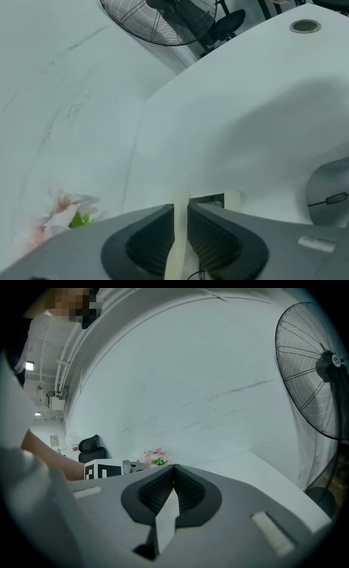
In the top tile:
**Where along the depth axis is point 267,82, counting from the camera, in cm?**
Roughly 17.1 cm from the viewpoint.

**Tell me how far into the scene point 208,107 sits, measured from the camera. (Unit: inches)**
That's 9.3 in.

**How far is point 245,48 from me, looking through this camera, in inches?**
9.3 in or so.

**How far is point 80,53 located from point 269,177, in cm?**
I get 54.0 cm.

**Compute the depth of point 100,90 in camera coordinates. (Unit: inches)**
About 13.0 in.

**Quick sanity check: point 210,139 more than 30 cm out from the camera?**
no

